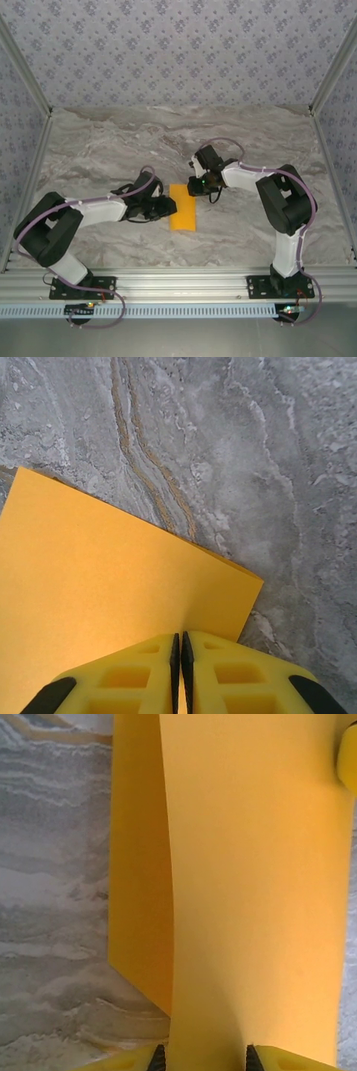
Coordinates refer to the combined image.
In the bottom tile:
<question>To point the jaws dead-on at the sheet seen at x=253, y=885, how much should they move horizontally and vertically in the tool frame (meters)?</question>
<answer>right by 0.014 m, up by 0.033 m</answer>
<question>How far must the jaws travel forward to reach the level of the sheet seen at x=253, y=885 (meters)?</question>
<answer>0.039 m</answer>
